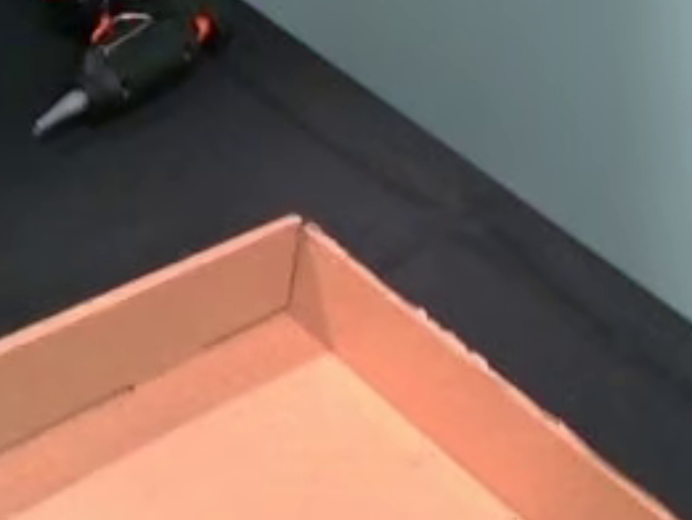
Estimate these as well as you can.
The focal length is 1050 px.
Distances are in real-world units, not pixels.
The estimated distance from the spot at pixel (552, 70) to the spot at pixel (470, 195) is 345 mm.
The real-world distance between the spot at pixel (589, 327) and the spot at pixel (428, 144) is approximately 120 mm.
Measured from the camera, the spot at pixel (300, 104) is 476 mm away.
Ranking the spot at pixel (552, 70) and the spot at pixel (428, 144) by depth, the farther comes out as the spot at pixel (552, 70).
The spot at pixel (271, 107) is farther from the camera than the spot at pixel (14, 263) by 103 mm.
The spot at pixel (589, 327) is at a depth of 394 mm.
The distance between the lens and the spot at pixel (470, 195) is 443 mm.
